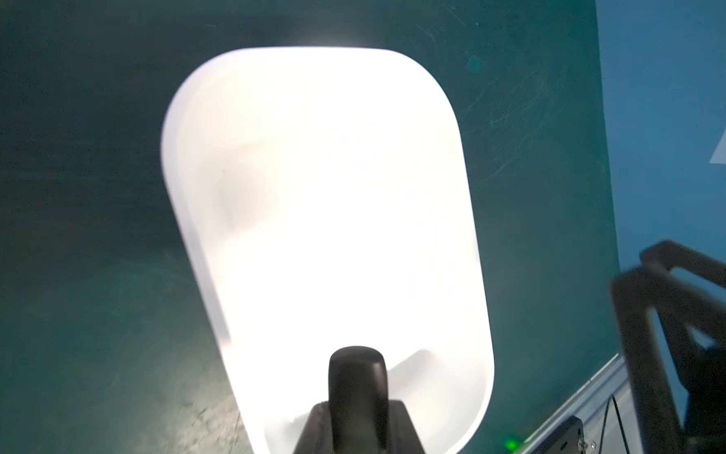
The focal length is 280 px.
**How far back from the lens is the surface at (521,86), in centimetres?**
29.3 centimetres from the camera.

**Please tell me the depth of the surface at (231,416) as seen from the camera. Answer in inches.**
7.2 inches from the camera.

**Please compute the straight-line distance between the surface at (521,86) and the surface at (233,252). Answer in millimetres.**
It's about 314 millimetres.

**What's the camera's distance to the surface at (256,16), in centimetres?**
Looks like 18.6 centimetres.

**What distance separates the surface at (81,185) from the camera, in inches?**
The camera is 5.9 inches from the surface at (81,185).

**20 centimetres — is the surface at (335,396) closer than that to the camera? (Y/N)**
Y

